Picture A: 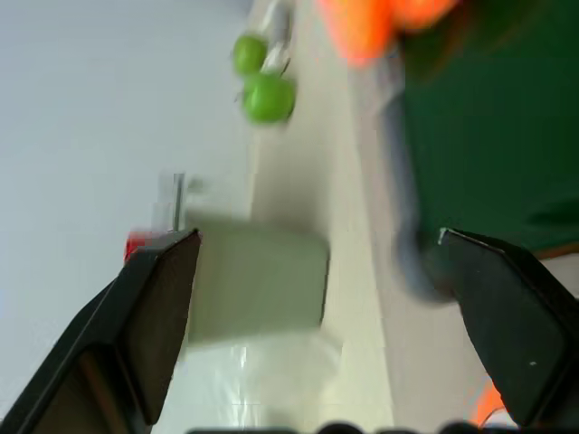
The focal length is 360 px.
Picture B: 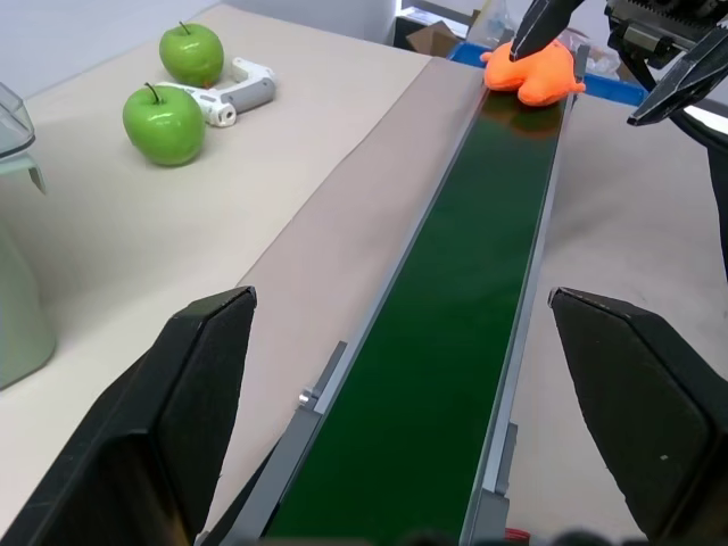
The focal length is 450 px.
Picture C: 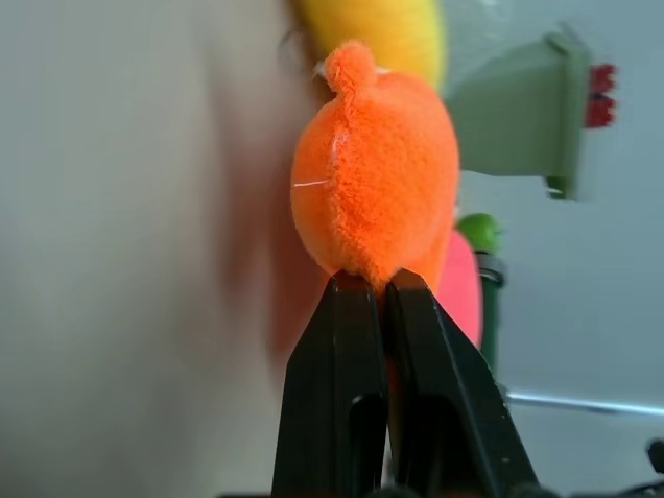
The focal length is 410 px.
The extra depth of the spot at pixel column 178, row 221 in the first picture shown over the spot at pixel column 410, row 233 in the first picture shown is 15.6 cm.
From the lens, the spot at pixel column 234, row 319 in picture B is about 8.6 cm away.
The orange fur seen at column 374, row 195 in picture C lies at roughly 8.7 cm from the camera.
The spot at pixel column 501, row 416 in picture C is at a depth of 6.1 cm.
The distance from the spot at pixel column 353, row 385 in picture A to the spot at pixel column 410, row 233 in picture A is 19.3 cm.
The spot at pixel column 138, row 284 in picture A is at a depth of 6.7 cm.
